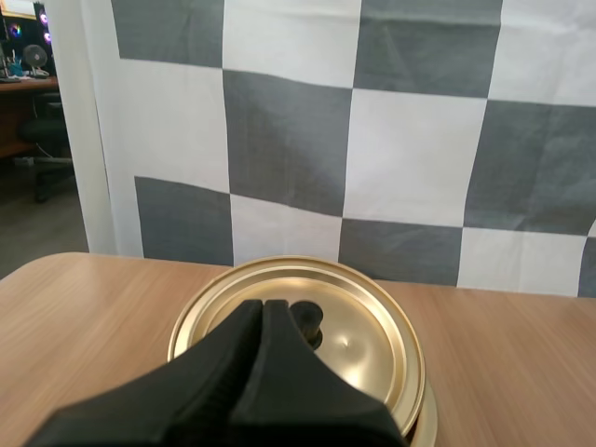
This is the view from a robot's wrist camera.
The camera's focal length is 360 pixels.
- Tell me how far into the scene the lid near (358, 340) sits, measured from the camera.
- About 26.0 cm.
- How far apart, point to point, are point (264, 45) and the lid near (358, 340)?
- About 34.2 cm.
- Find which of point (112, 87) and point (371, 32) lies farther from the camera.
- Point (112, 87).
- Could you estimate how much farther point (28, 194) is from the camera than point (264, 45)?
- About 222.2 cm.
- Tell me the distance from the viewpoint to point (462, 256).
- About 46.5 cm.
